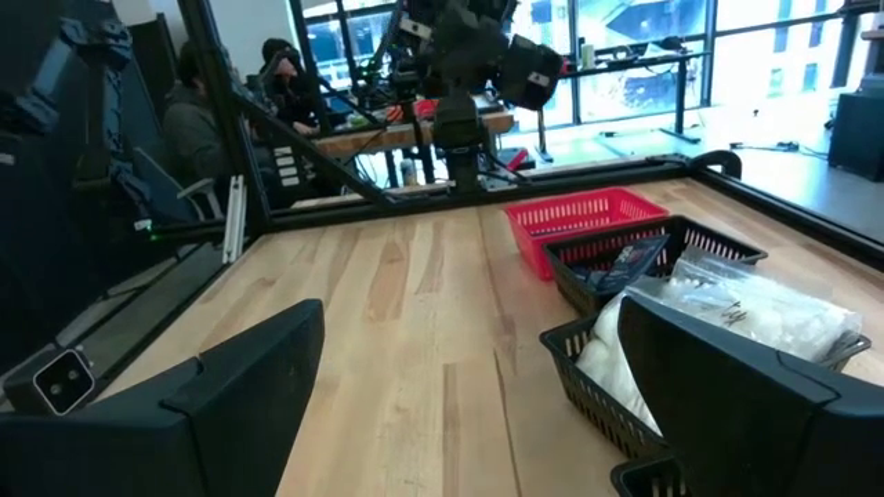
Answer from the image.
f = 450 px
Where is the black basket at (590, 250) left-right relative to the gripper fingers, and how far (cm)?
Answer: Right: 14.0 cm.
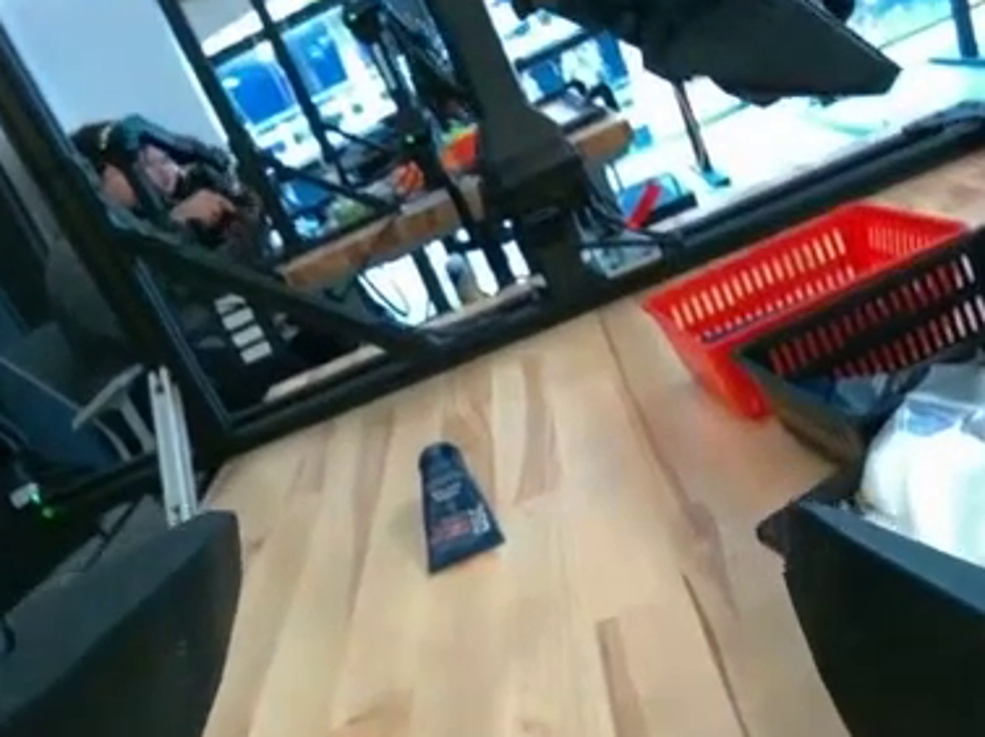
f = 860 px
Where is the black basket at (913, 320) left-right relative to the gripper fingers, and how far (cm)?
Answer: Right: 22.5 cm.
